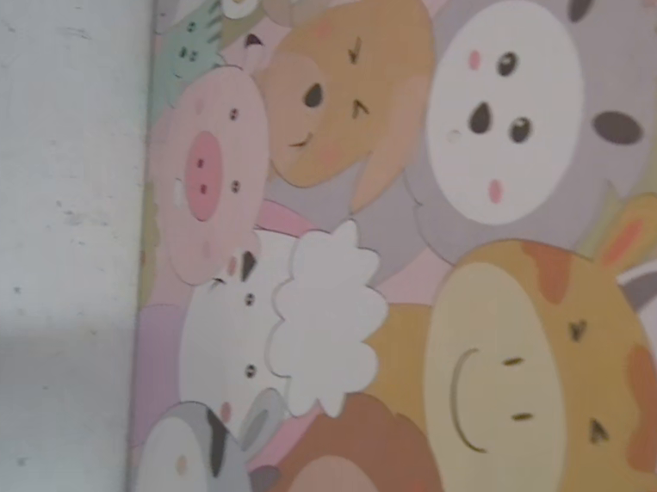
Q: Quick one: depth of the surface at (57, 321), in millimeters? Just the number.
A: 182
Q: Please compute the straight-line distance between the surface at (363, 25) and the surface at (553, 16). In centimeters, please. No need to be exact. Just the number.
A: 5
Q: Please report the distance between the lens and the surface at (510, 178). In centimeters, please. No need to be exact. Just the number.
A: 12
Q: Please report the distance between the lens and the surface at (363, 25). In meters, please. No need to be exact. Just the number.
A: 0.16
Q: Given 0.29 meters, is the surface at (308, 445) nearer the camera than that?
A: Yes.
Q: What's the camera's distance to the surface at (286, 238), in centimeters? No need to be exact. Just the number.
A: 16
